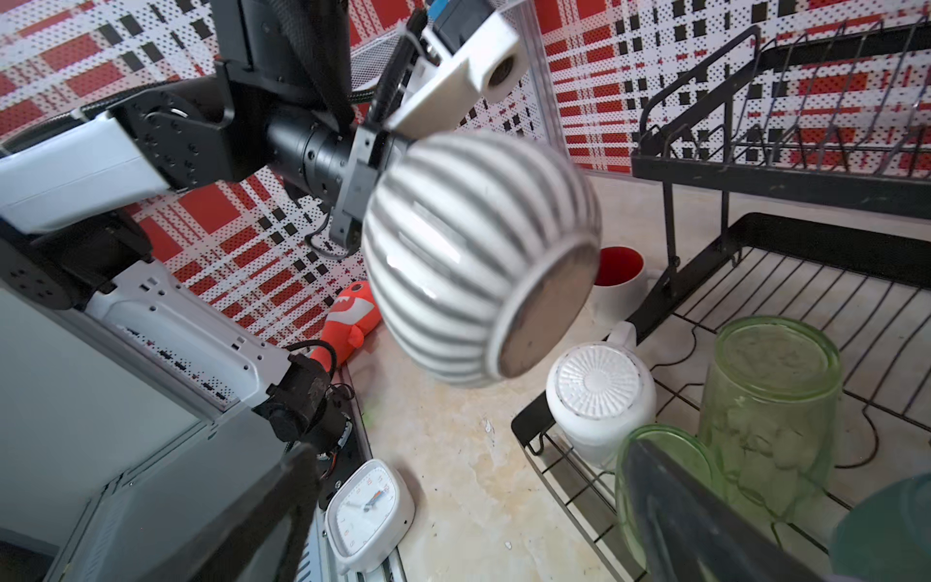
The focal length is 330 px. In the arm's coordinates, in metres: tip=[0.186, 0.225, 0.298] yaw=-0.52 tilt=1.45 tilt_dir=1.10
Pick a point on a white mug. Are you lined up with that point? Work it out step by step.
White mug: at (632, 283)
Going straight down, the gripper lands: below the image
Offset right in the image: about 0.140 m
Offset up in the image: about 0.291 m
Image right, in the arm's axes = (cos(yaw), sin(yaw)) = (cos(-0.52), sin(-0.52)) = (0.868, -0.497)
Image up, in the arm's axes = (-sin(yaw), cos(yaw)) = (0.497, 0.868)
Move = offset right * image right + offset up * image up = 0.140 * (0.868, -0.497) + 0.291 * (0.497, 0.868) = (0.266, 0.183) m
New position = tip + move = (0.186, 0.225) + (0.266, 0.183) = (0.452, 0.408) m
Distance to move = sqrt(0.266^2 + 0.183^2) = 0.323 m
Lined up (within 0.02 m)? 0.323 >= 0.02, so no
